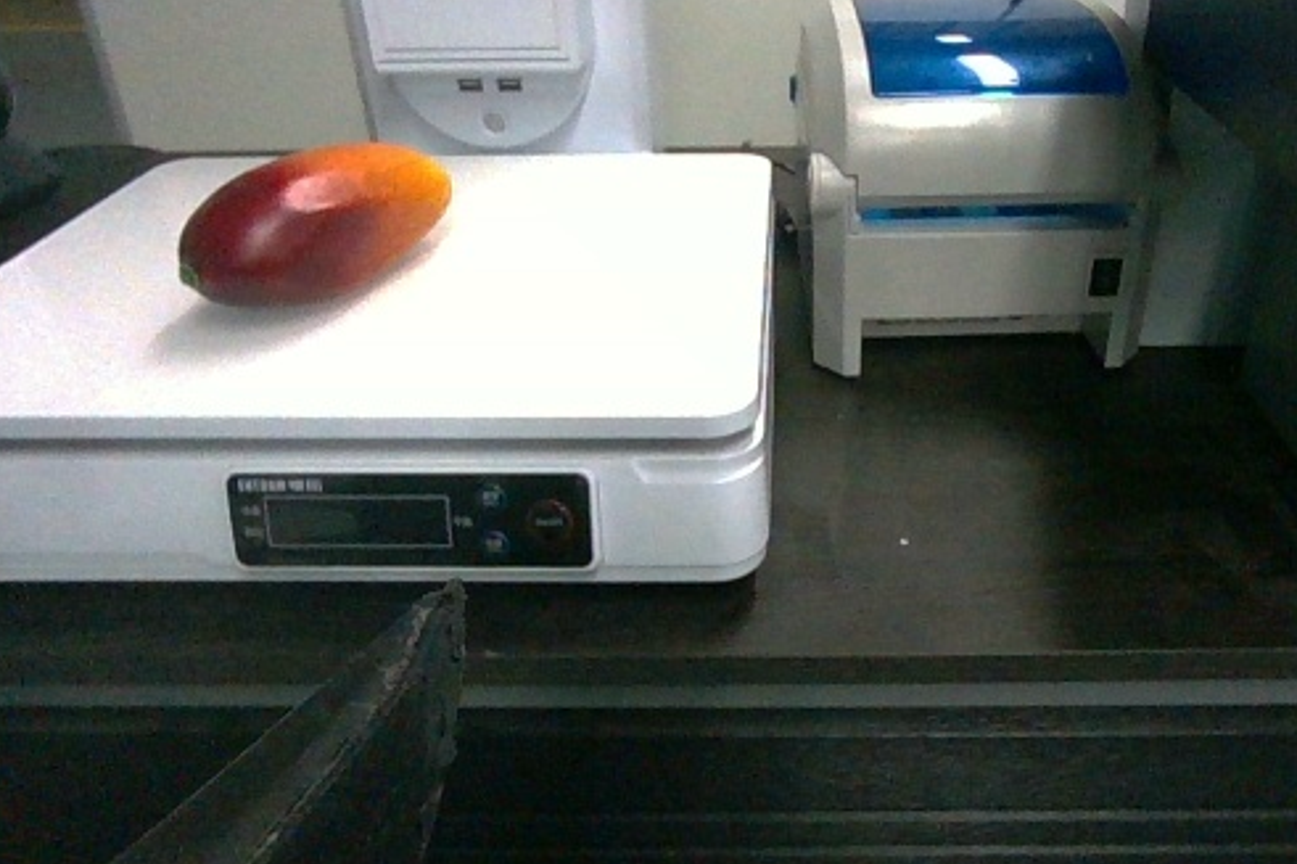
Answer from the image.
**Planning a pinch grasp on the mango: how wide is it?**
2.4 inches

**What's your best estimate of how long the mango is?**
4.5 inches

